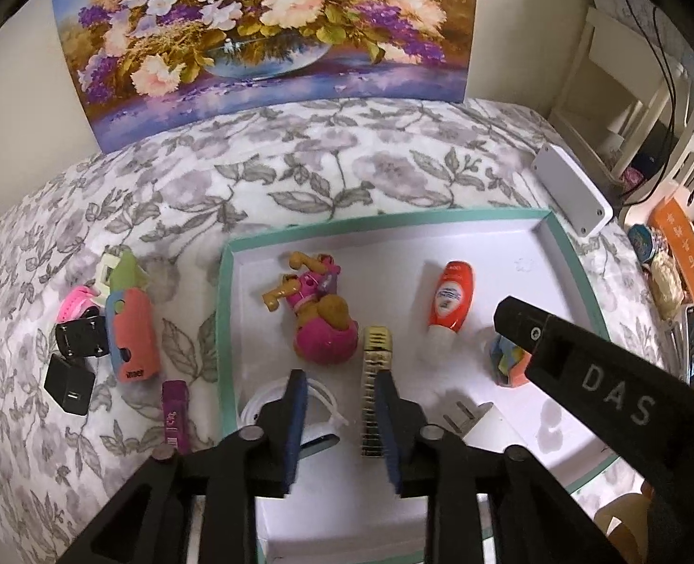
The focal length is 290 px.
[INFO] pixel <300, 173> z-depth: 27.8 cm.
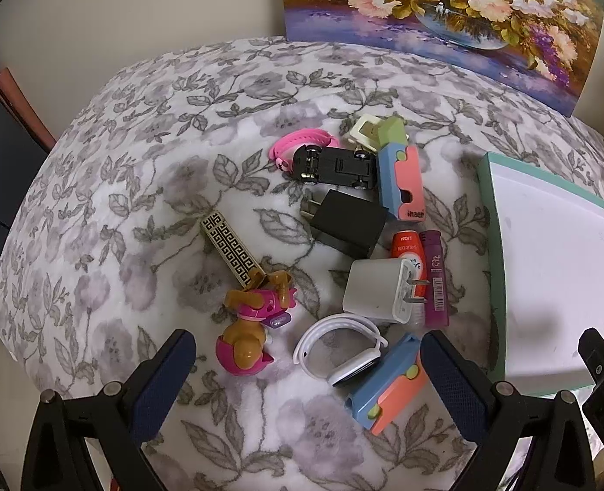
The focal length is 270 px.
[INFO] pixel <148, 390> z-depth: 6.4 cm.
